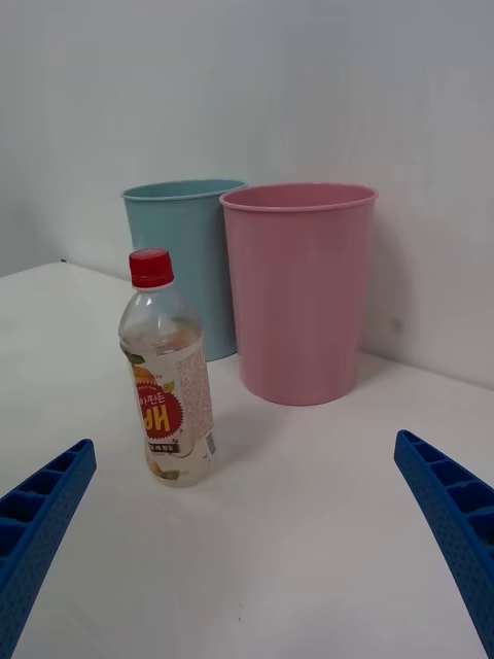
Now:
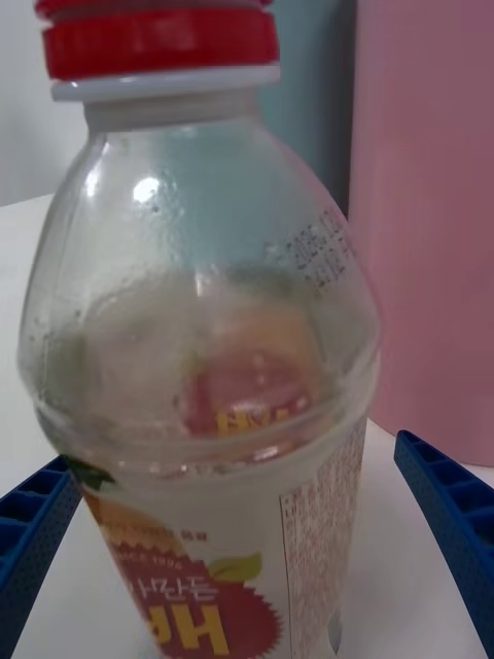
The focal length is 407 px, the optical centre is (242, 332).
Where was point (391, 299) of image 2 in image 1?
[246, 329]
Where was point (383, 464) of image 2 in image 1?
[249, 407]
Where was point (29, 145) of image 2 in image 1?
[32, 226]
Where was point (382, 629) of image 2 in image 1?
[235, 457]
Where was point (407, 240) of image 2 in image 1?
[246, 304]
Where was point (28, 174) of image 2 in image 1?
[28, 246]
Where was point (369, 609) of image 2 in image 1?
[231, 452]
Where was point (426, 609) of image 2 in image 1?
[254, 450]
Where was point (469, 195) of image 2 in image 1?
[261, 288]
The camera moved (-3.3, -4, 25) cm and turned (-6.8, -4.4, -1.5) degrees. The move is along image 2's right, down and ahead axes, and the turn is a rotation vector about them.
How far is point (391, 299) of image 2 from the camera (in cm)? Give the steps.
Same point in image 1: (246, 329)
Lens distortion: small
Corrected for the turn = (246, 329) rotated by (6.8, 4.4, 1.5) degrees = (278, 281)
Parallax in x = 278 - 391 = -113 px
Pixels from centre = 278 - 242 = 36 px
Depth = (focal length · move right - pixels from centre · move ahead) / parallax = (407 · (-3.3) - 36 · 25) / (-113) = (-1343.1 - 900) / (-113) = -2243.1 / (-113) = 19.9 cm
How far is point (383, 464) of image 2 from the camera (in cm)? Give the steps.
Same point in image 1: (249, 407)
Lens distortion: small
Corrected for the turn = (249, 407) rotated by (6.8, 4.4, 1.5) degrees = (279, 359)
Parallax in y = 359 - 464 = -105 px
Pixels from centre = 359 - 332 = 27 px
Depth = (focal length · move down - pixels from centre · move ahead) / parallax = (407 · (-4) - 27 · 25) / (-105) = (-1628 - 675) / (-105) = -2303 / (-105) = 21.9 cm
